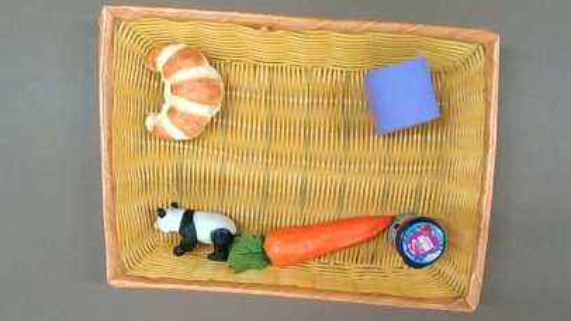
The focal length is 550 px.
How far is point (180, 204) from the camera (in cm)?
62.1
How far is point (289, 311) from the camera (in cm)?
64.5
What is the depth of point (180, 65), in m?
0.554
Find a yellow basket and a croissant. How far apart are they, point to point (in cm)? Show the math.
Yellow basket: pixel (291, 152), depth ~ 61.0 cm
Croissant: pixel (194, 87), depth ~ 55.4 cm
Difference in the image plane ~ 11.3 cm
Depth difference = 61.0 - 55.4 = 5.6 cm
Distance = sqrt(difference in the image plane**2 + depth difference**2) = sqrt(11.3**2 + 5.6**2) = 12.6 cm
